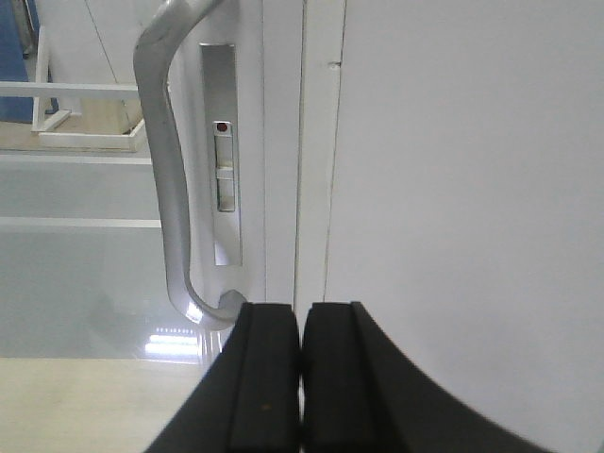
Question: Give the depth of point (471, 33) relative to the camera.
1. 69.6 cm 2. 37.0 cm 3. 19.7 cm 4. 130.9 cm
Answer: 2. 37.0 cm

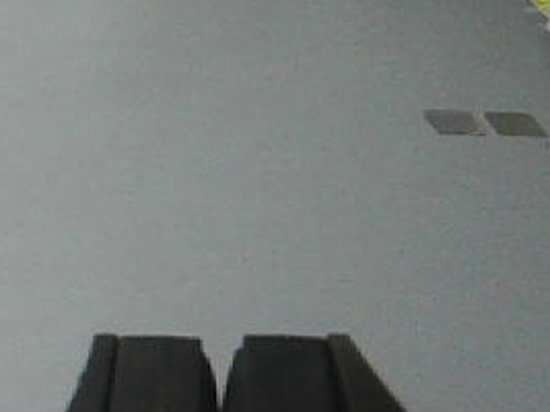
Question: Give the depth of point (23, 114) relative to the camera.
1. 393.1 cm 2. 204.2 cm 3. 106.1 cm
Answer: 2. 204.2 cm

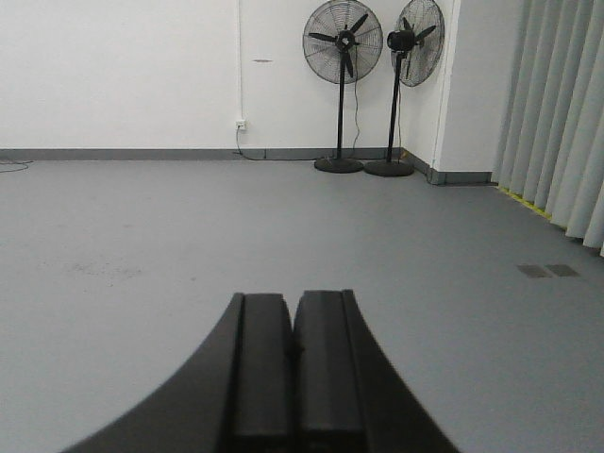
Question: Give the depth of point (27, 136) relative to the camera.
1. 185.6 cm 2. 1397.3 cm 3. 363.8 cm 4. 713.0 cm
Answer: 3. 363.8 cm

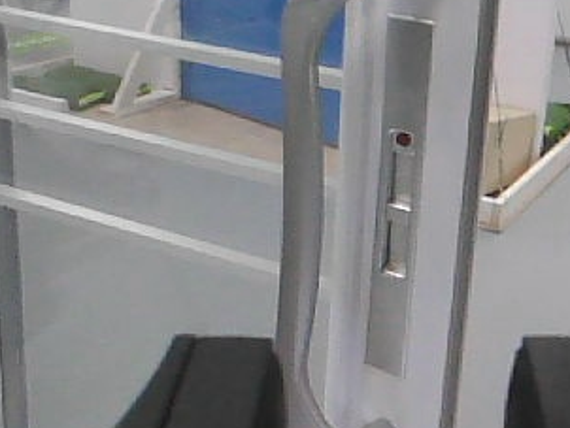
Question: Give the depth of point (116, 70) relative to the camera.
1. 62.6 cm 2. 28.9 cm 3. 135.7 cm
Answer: 1. 62.6 cm

